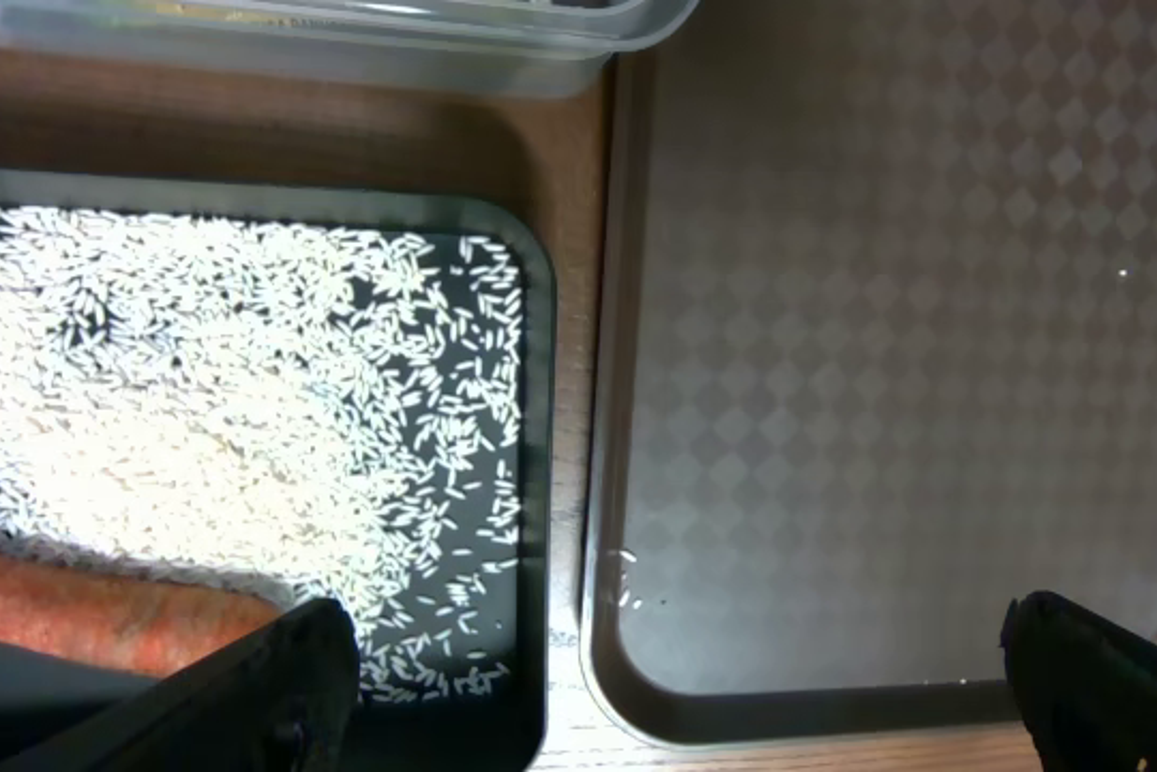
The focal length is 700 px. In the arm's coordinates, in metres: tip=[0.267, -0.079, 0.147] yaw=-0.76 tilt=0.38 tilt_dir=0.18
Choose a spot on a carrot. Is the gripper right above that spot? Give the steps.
Carrot: pixel (121, 622)
Spot straight below the gripper: (572, 417)
Offset right in the image: about -0.137 m
Offset up in the image: about -0.055 m
Image right, in the arm's axes = (cos(yaw), sin(yaw)) = (cos(-0.76), sin(-0.76)) = (0.725, -0.689)
Image up, in the arm's axes = (-sin(yaw), cos(yaw)) = (0.689, 0.725)
Move = offset right * image right + offset up * image up = -0.137 * (0.725, -0.689) + (-0.055) * (0.689, 0.725) = (-0.137, 0.055) m
Goal = tip + move = (0.267, -0.079) + (-0.137, 0.055) = (0.130, -0.024) m
Distance to move = sqrt((-0.137)^2 + 0.055^2) = 0.148 m
Lined up (within 0.02 m)? 0.148 >= 0.02, so no
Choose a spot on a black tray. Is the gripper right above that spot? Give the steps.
Black tray: pixel (478, 732)
Spot straight below the gripper: (572, 417)
Offset right in the image: about -0.036 m
Offset up in the image: about -0.113 m
Image right, in the arm's axes = (cos(yaw), sin(yaw)) = (cos(-0.76), sin(-0.76)) = (0.725, -0.689)
Image up, in the arm's axes = (-sin(yaw), cos(yaw)) = (0.689, 0.725)
Move = offset right * image right + offset up * image up = -0.036 * (0.725, -0.689) + (-0.113) * (0.689, 0.725) = (-0.104, -0.057) m
Goal = tip + move = (0.267, -0.079) + (-0.104, -0.057) = (0.163, -0.136) m
Distance to move = sqrt((-0.104)^2 + (-0.057)^2) = 0.119 m
Lined up (within 0.02 m)? 0.119 >= 0.02, so no
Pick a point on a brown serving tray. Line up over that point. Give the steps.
Brown serving tray: pixel (978, 206)
Spot straight below the gripper: (572, 417)
Offset right in the image: about 0.153 m
Offset up in the image: about 0.077 m
Image right, in the arm's axes = (cos(yaw), sin(yaw)) = (cos(-0.76), sin(-0.76)) = (0.725, -0.689)
Image up, in the arm's axes = (-sin(yaw), cos(yaw)) = (0.689, 0.725)
Move = offset right * image right + offset up * image up = 0.153 * (0.725, -0.689) + 0.077 * (0.689, 0.725) = (0.164, -0.050) m
Goal = tip + move = (0.267, -0.079) + (0.164, -0.050) = (0.431, -0.129) m
Distance to move = sqrt(0.164^2 + (-0.050)^2) = 0.171 m
Lined up already (within 0.02 m)? 0.171 >= 0.02, so no
